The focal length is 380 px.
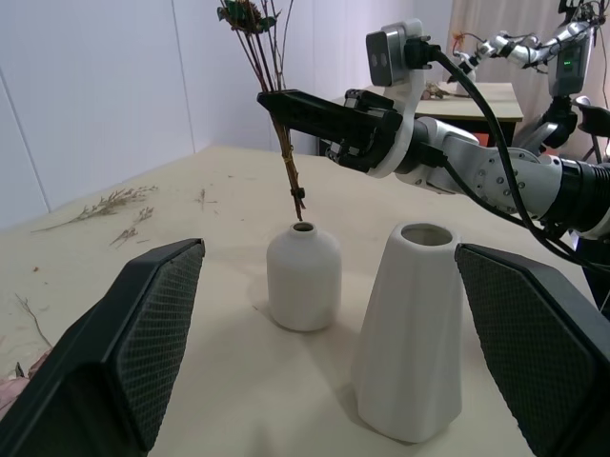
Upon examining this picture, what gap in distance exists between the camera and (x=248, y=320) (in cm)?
35.1

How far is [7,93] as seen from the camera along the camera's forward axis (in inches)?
20.36

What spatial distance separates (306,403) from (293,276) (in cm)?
9.6

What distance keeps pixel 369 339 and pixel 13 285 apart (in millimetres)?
409

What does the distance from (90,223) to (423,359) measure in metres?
0.526

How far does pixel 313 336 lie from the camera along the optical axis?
1.093 feet

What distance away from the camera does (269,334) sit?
13.19 inches

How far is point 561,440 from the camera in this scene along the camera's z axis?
0.063 m

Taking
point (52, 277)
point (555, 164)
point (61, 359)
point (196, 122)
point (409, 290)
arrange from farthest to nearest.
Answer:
point (196, 122) > point (52, 277) > point (555, 164) > point (409, 290) > point (61, 359)

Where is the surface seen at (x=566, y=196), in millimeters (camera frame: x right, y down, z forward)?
(211, -27, 298)

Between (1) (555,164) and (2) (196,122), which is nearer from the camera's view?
(1) (555,164)

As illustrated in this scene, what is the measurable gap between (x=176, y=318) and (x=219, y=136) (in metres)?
0.881

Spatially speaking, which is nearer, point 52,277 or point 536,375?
point 536,375

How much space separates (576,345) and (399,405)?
191mm

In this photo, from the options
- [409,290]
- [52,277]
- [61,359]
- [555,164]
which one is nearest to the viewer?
[61,359]

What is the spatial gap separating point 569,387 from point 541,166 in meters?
0.293

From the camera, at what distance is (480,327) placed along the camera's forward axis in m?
0.089

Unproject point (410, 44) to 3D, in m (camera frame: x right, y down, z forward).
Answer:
(0.072, -0.128, 0.253)

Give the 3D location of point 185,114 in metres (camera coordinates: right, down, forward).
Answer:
(-0.259, -0.252, 0.809)

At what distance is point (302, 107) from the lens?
26.5 cm

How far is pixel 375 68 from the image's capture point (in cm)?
28.2

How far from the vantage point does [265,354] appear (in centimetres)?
31.3

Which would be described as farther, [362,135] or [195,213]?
[195,213]
